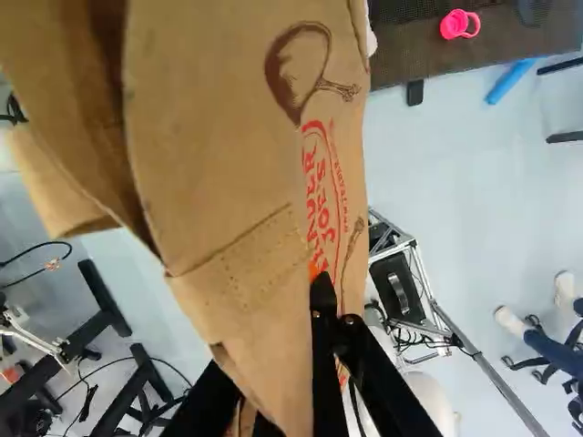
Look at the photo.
i need the depth for pixel 86,314
[A] 7.1 ft
[B] 4.8 ft
[C] 10.4 ft
[D] 3.2 ft
-> [B] 4.8 ft
What distance separates pixel 107,312 from the camera?
[A] 2.9 ft
[B] 7.1 ft
[C] 4.6 ft
[D] 1.9 ft
-> [C] 4.6 ft
Pixel 135,284 and pixel 524,45: which is further from the camera?
[A] pixel 524,45
[B] pixel 135,284
-> [B] pixel 135,284
closer one? pixel 463,318 / pixel 501,96
[A] pixel 463,318
[B] pixel 501,96
-> [B] pixel 501,96
